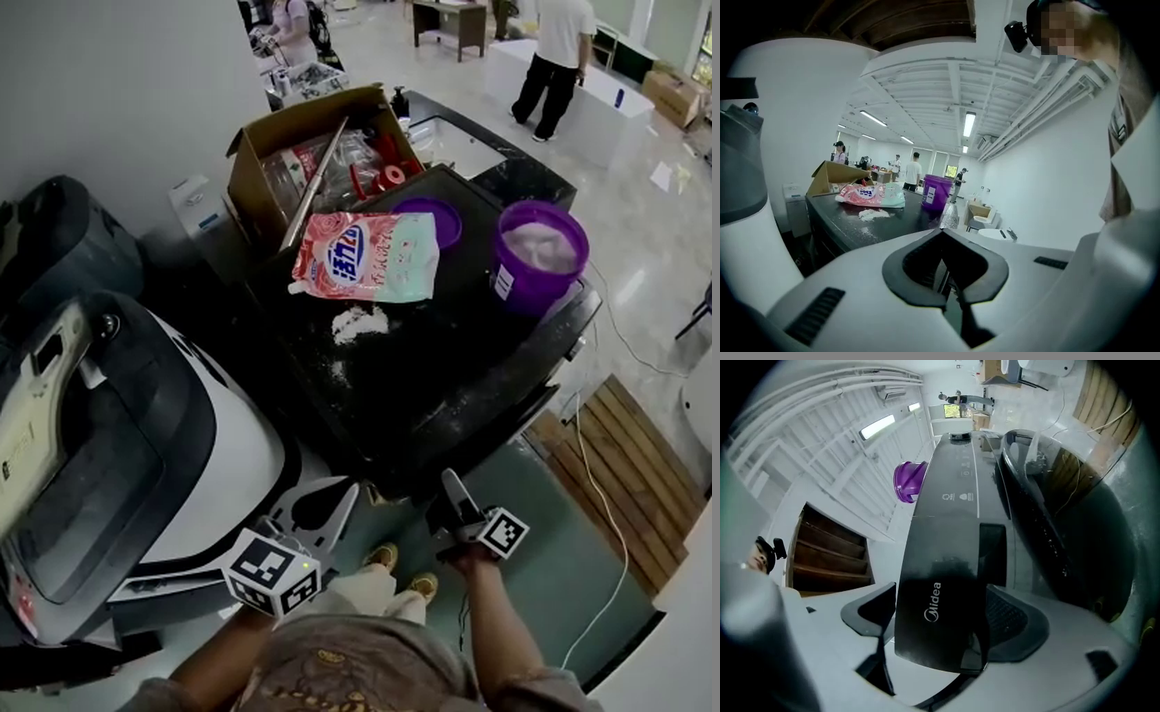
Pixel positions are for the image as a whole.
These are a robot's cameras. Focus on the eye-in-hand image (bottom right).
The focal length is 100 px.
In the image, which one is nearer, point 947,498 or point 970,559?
point 970,559

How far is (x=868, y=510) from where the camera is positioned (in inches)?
74.86

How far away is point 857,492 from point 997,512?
2.290m

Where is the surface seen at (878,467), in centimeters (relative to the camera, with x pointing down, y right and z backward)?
(-154.8, -139.7, -194.6)

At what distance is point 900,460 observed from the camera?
104.17 inches

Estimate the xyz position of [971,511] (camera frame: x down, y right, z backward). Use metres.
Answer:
(-0.032, 0.043, -0.136)

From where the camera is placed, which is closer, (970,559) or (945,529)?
(970,559)

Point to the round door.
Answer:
[1064,532]

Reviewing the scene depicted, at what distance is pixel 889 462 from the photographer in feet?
7.390

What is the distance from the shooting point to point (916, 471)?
0.315 metres

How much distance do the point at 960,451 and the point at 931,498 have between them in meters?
0.151

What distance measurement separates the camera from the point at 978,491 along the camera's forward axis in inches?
5.53

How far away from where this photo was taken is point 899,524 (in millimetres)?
3078

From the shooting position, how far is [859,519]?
57.73 inches

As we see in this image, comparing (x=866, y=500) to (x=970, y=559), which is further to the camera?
(x=866, y=500)

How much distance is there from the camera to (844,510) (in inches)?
45.94

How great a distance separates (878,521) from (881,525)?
0.127m

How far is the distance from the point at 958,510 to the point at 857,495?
221.7 cm
